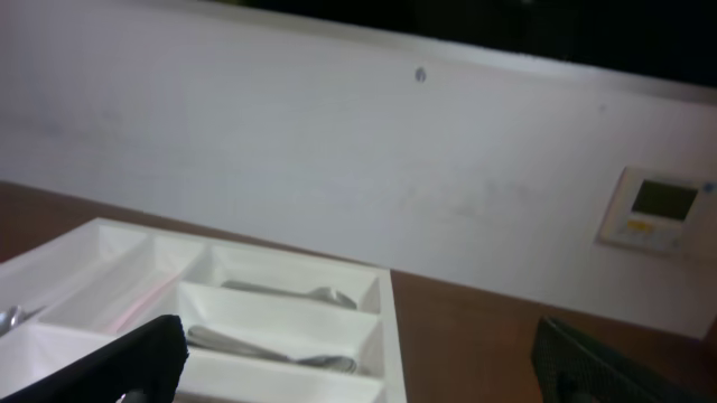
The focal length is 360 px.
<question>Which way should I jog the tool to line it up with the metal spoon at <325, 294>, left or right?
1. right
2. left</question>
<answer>2</answer>
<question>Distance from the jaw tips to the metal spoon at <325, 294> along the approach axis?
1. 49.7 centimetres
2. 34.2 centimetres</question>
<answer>2</answer>
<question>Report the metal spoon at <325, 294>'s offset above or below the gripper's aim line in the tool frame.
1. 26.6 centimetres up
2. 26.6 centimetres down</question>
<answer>2</answer>
